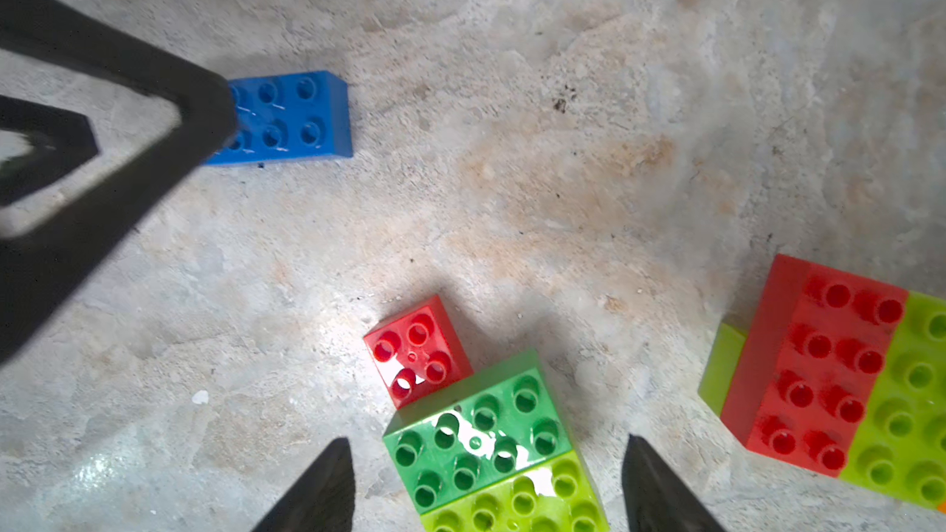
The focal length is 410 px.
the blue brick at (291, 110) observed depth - 166 mm.
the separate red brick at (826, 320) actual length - 61 mm.
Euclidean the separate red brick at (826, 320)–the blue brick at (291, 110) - 207 mm.
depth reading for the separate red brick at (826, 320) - 136 mm.
